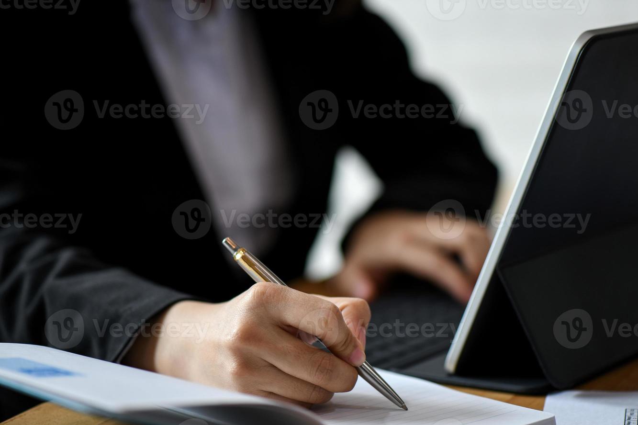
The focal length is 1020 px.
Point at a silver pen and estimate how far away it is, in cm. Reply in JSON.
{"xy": [307, 337], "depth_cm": 48.3}
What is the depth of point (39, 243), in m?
0.596
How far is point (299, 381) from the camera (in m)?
0.474
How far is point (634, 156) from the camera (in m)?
0.552
